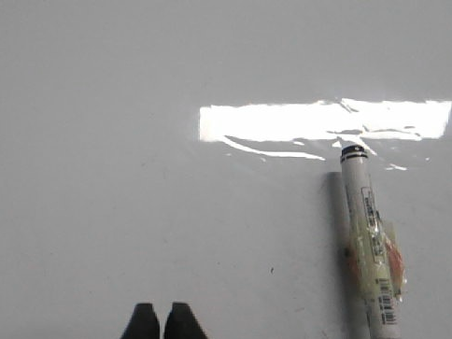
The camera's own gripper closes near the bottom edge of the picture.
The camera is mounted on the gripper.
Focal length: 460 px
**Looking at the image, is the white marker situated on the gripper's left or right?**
Right.

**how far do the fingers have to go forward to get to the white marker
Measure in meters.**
Approximately 0.136 m.

